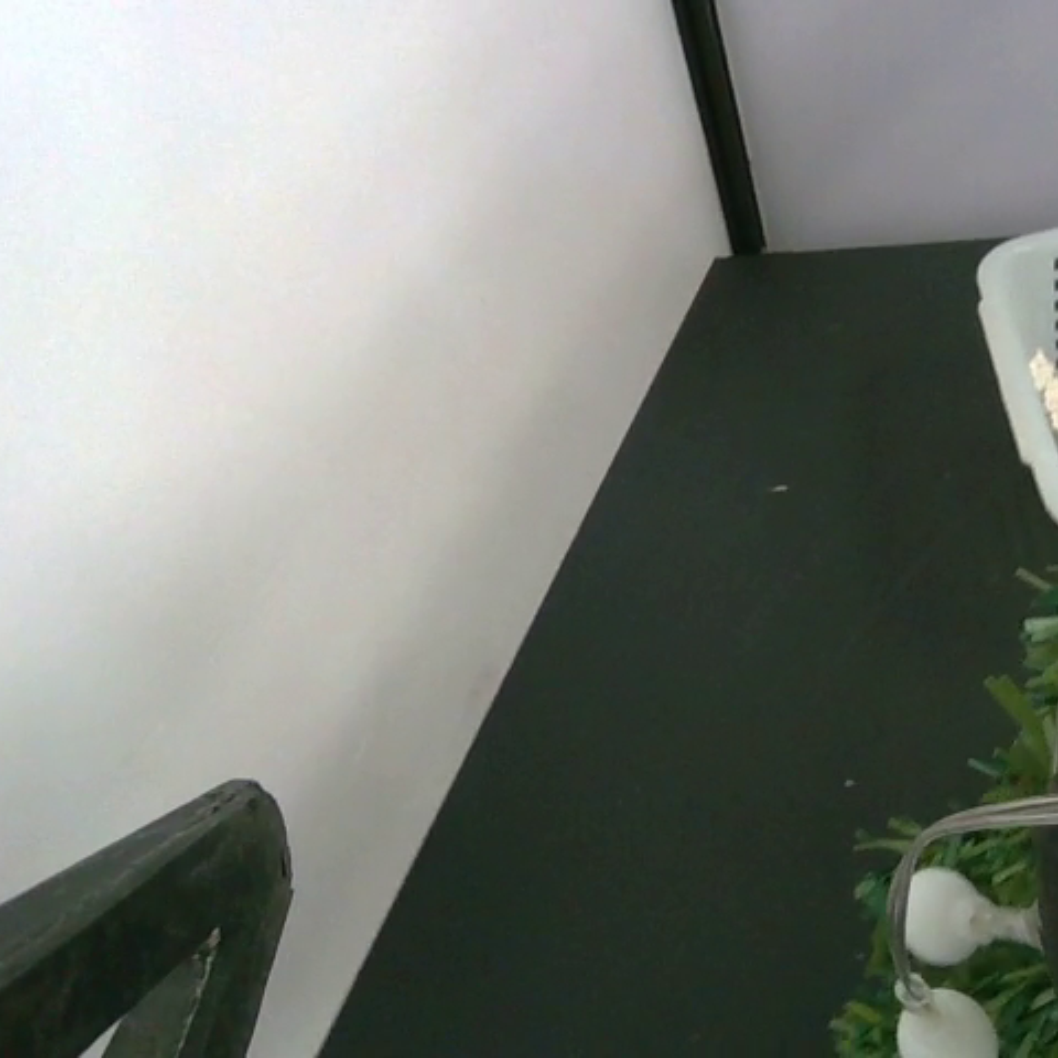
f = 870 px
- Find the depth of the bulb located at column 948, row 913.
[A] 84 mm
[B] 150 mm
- B
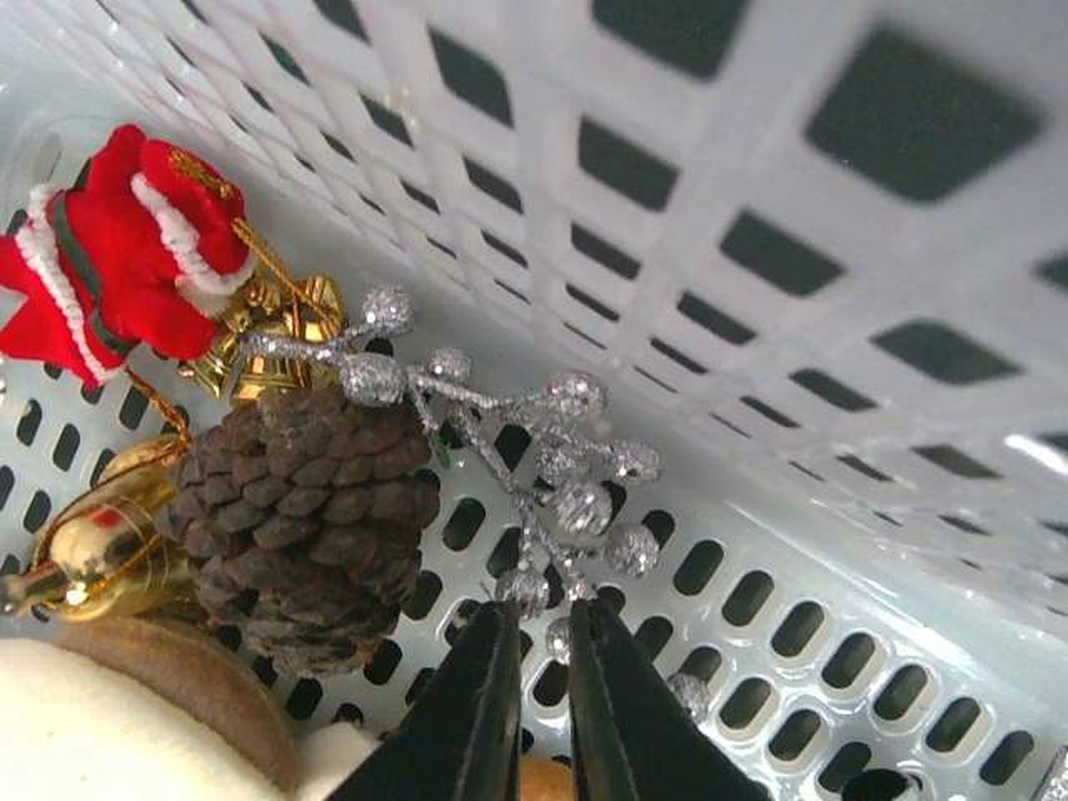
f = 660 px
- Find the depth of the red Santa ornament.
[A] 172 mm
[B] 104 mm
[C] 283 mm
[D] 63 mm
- B
